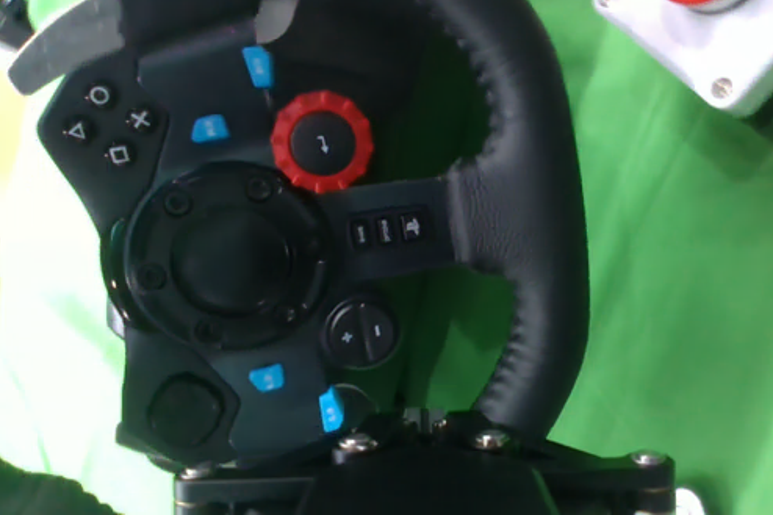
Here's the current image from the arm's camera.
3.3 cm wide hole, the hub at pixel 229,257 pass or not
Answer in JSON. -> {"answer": false}
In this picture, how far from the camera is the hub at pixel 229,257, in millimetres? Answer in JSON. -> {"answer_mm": 254}
